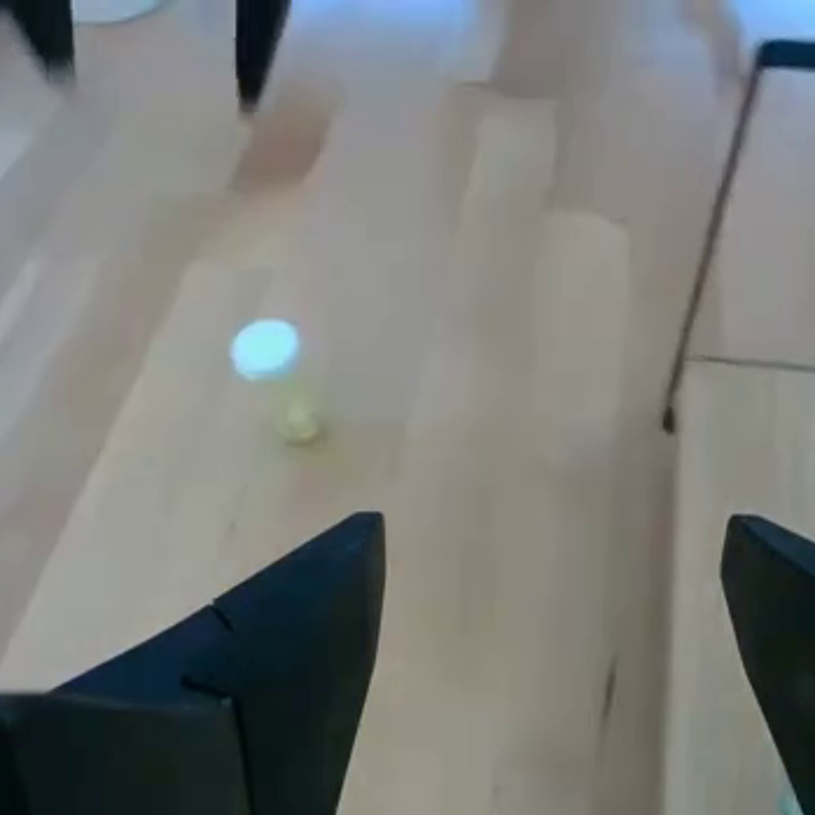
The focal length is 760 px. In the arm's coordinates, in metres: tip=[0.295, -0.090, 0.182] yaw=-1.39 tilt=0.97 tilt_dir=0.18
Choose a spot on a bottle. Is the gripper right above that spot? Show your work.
Bottle: pixel (269, 346)
Going straight down, the gripper lands at: (516, 798)
Gap right in the image ~ -0.096 m
Gap up in the image ~ 0.152 m
Image right, in the arm's axes = (cos(yaw), sin(yaw)) = (cos(-1.39), sin(-1.39)) = (0.180, -0.984)
Image up, in the arm's axes = (-sin(yaw), cos(yaw)) = (0.984, 0.180)
Move = gap right * image right + gap up * image up = -0.096 * (0.180, -0.984) + 0.152 * (0.984, 0.180) = (0.132, 0.122) m
Goal = tip + move = (0.295, -0.090) + (0.132, 0.122) = (0.427, 0.032) m
Length of the move = sqrt(0.132**2 + 0.122**2) = 0.180 m
Lined up (within 0.02 m)? 0.180 >= 0.02, so no
